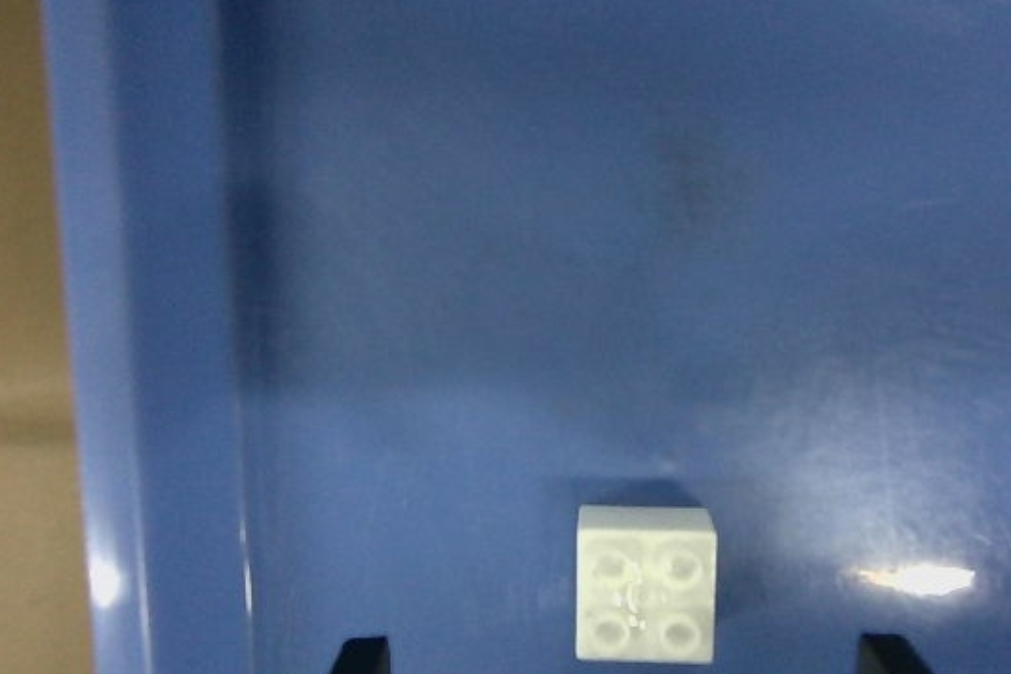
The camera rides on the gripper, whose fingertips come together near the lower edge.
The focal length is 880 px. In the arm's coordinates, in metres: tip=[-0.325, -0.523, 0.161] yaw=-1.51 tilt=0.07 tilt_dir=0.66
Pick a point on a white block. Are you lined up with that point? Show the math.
White block: pixel (646, 560)
Where the gripper would land: (621, 553)
Error right in the picture ≈ 0.006 m
Error up in the picture ≈ -0.002 m
Picture right, in the arm's axes = (cos(yaw), sin(yaw)) = (cos(-1.51), sin(-1.51)) = (0.061, -0.998)
Picture up, in the arm's axes = (-sin(yaw), cos(yaw)) = (0.998, 0.061)
Move = error right · picture right + error up · picture up = 0.006 · (0.061, -0.998) + (-0.002) · (0.998, 0.061) = (-0.002, -0.006) m
New position = tip + move = (-0.325, -0.523) + (-0.002, -0.006) = (-0.327, -0.529) m
Length of the move = √((-0.002)² + (-0.006)²) = 0.006 m
Lined up (within 0.02 m)? 0.006 < 0.02, so yes
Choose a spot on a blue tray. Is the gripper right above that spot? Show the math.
Blue tray: pixel (494, 204)
Where the gripper would land: (621, 553)
Error right in the picture ≈ -0.033 m
Error up in the picture ≈ 0.089 m
Picture right, in the arm's axes = (cos(yaw), sin(yaw)) = (cos(-1.51), sin(-1.51)) = (0.061, -0.998)
Picture up, in the arm's axes = (-sin(yaw), cos(yaw)) = (0.998, 0.061)
Move = error right · picture right + error up · picture up = -0.033 · (0.061, -0.998) + 0.089 · (0.998, 0.061) = (0.087, 0.038) m
New position = tip + move = (-0.325, -0.523) + (0.087, 0.038) = (-0.238, -0.485) m
Length of the move = √(0.087² + 0.038²) = 0.095 m
Lined up (within 0.02 m)? 0.095 ≥ 0.02, so no
